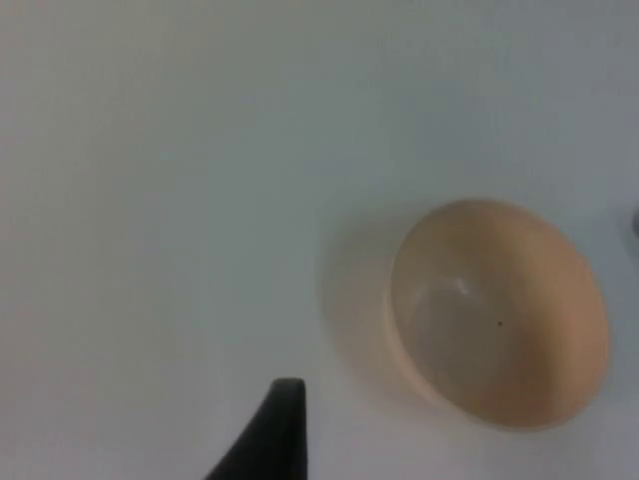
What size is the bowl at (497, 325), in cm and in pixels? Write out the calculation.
Real size: about 14.5 cm
Edges: (391, 277), (607, 349)
Apparent size = sqrt((607 - 391)^2 + (349 - 277)^2) = 228 px
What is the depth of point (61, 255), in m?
0.395
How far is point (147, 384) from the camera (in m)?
0.376
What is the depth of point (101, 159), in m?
0.428
